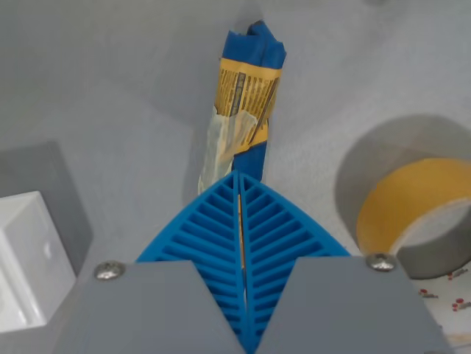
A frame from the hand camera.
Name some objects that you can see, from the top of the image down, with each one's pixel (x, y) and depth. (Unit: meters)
1. blue and yellow wrapper: [252, 63]; 0.197 m
2. yellow tape roll: [413, 191]; 0.231 m
3. white box: [37, 274]; 0.243 m

